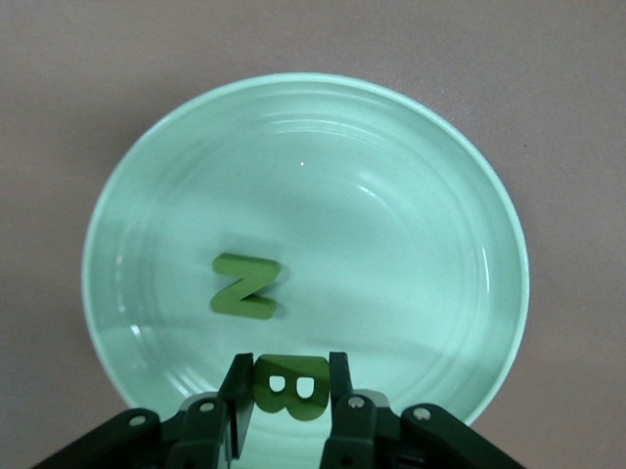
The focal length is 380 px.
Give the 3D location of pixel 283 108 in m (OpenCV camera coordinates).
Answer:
(-0.014, -0.054, 0.160)

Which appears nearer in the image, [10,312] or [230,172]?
[230,172]

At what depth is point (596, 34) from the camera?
0.16 metres

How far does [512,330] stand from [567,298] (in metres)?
0.05

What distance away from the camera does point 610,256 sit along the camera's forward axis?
0.18 metres

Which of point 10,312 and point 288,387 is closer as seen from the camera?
point 288,387

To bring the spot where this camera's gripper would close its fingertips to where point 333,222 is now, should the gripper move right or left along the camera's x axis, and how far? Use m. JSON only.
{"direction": "right", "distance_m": 0.019}

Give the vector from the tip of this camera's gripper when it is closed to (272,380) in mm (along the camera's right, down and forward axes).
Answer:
(-7, 0, -8)

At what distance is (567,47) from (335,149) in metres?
0.11

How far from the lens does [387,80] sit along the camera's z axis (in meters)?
0.17

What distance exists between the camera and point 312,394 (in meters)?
0.15

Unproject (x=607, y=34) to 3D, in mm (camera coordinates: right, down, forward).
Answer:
(125, -86, 160)

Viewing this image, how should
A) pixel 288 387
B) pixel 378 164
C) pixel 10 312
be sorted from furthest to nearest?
1. pixel 10 312
2. pixel 378 164
3. pixel 288 387

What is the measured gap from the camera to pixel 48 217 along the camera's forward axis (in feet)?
0.62

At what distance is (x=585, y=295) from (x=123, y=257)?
0.23 meters

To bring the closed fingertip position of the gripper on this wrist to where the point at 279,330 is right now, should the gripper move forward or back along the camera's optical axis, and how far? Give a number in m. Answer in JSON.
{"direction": "forward", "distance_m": 0.029}

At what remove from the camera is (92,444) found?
9.8 centimetres

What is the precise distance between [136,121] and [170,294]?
3.34 inches

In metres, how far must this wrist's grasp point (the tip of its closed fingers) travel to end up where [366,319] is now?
0.05

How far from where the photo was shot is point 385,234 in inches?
7.12

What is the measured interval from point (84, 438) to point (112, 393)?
0.413 feet

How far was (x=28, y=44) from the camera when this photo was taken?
0.554 ft

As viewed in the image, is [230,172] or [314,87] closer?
[314,87]

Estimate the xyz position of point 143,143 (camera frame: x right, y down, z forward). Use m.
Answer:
(-0.070, -0.038, 0.154)

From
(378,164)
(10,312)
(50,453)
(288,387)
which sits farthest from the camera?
(50,453)

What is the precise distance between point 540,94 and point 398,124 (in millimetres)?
68

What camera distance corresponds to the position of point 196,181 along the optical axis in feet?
0.58
